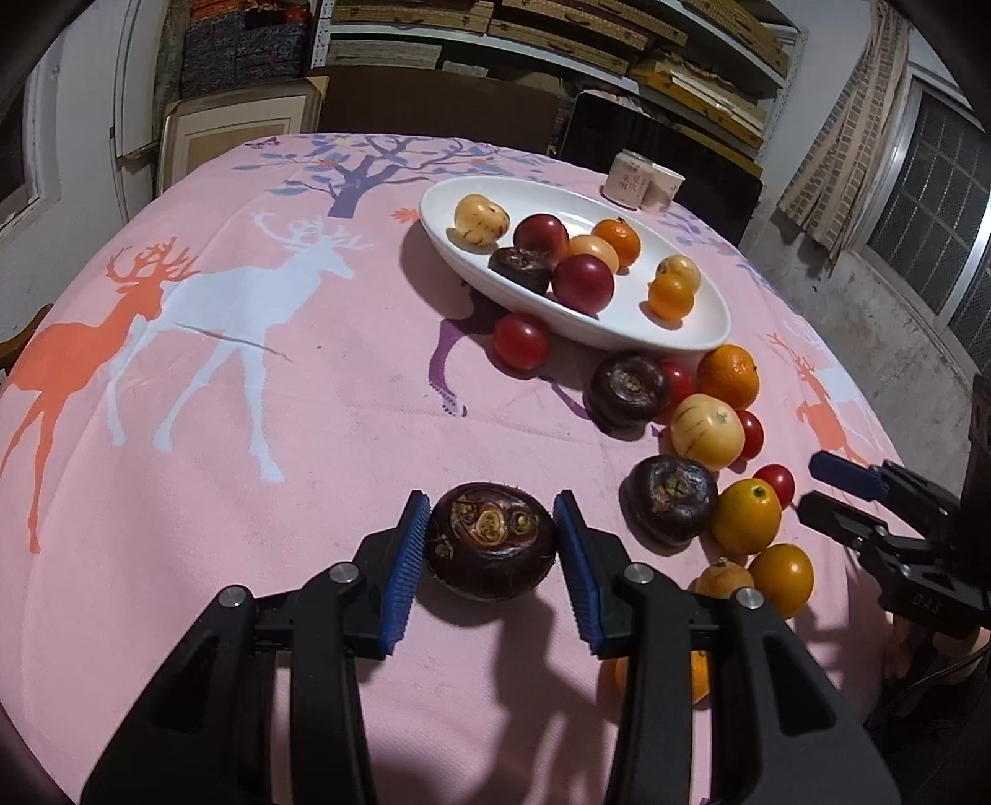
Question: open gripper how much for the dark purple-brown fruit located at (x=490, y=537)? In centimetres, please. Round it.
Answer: 4 cm

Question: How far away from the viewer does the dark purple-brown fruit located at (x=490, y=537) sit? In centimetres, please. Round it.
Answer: 10 cm

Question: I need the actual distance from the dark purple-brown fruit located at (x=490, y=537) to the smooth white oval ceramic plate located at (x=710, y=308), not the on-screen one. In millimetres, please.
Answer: 274 mm

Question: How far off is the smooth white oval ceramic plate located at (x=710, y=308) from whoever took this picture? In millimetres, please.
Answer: 270 mm

